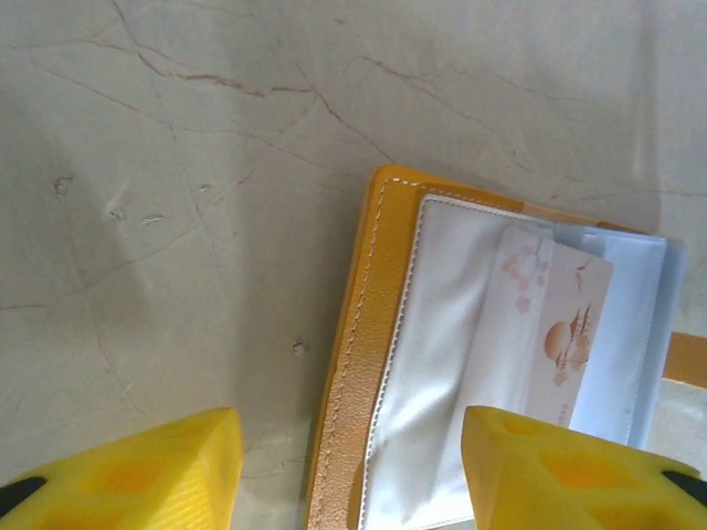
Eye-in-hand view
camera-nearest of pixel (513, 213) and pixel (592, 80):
pixel (513, 213)
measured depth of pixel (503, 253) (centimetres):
12.1
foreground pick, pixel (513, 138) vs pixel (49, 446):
pixel (49, 446)
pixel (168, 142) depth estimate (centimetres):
8.6
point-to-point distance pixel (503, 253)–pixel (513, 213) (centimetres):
1.1
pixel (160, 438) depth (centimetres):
7.5
